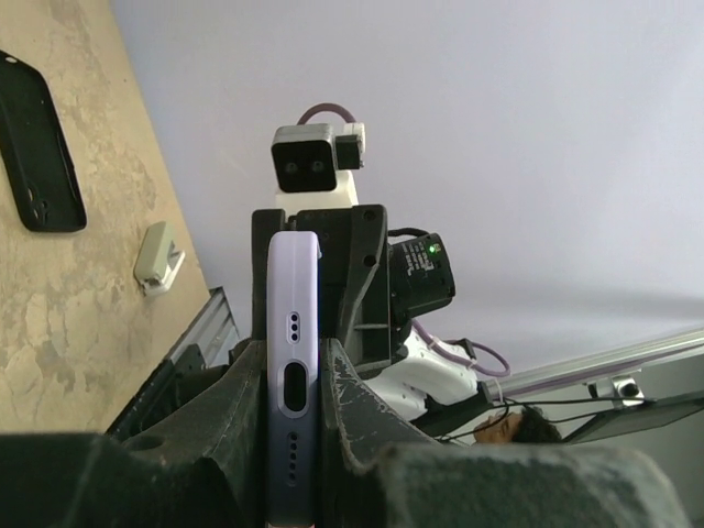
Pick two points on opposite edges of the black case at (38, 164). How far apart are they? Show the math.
True size ≈ 15.3 cm
Edges: (5, 52), (58, 231)
Size in pixels = √((58 − 5)² + (231 − 52)²) = 187 px
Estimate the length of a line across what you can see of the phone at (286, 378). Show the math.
True size ≈ 1.1 cm
Edges: (267, 378), (317, 378)
Size in pixels = 317 − 267 = 50 px
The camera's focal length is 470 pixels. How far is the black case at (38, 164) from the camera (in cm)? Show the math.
Distance = focal length × true size / size in pixels = 470 × 15.3 / 187 = 38.5 cm
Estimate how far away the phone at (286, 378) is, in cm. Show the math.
Distance = focal length × true size / size in pixels = 470 × 1.1 / 50 = 10.3 cm
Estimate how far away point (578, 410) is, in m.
0.825
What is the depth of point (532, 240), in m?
0.766
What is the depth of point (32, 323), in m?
0.351
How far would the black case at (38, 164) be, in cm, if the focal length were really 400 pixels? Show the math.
Distance = focal length × true size / size in pixels = 400 × 15.3 / 187 = 32.7 cm
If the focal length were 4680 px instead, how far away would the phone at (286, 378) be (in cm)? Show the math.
Distance = focal length × true size / size in pixels = 4680 × 1.1 / 50 = 103.0 cm
